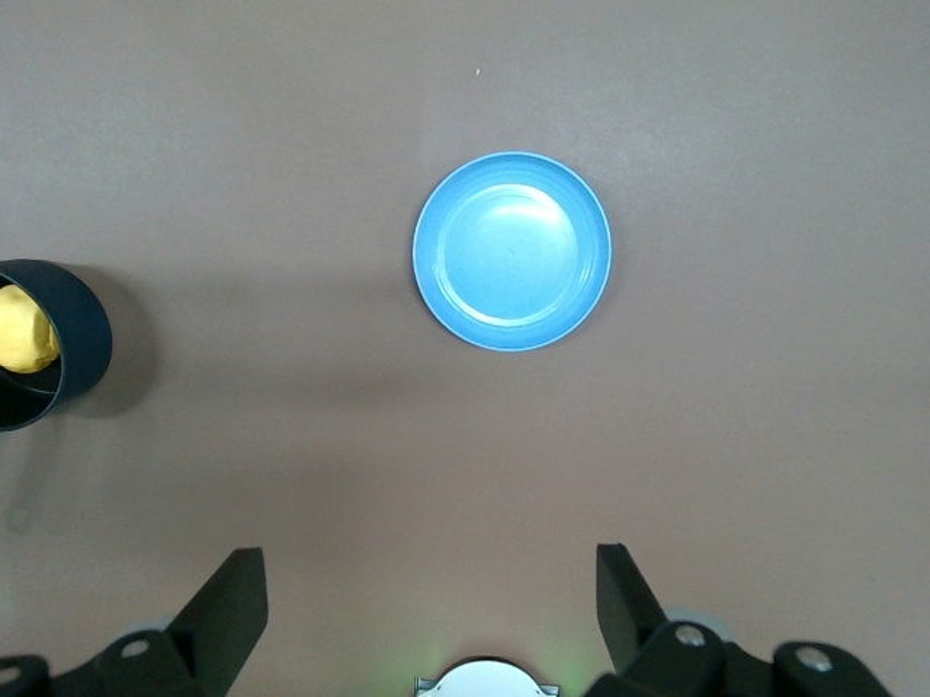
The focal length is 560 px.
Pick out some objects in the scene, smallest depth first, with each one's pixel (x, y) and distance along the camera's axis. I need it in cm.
dark blue cup: [79, 320]; 56.4 cm
yellow object: [29, 343]; 57.1 cm
blue plate: [512, 251]; 57.2 cm

